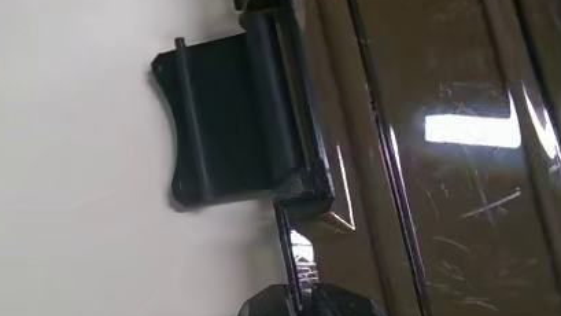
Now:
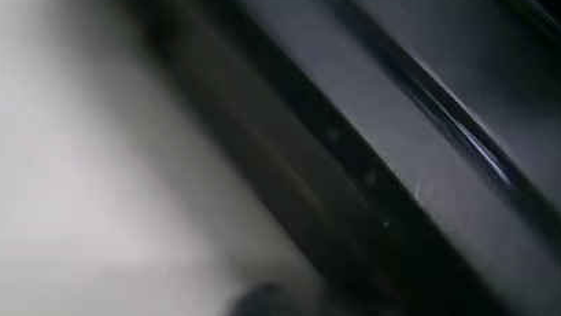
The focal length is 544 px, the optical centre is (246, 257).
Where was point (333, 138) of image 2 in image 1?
moved
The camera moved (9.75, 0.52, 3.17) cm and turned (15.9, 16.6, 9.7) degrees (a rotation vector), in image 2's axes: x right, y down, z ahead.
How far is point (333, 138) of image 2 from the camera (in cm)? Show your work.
Match in image 1: it moved, so can't triangulate
Estimated depth ≈ 8.6 cm
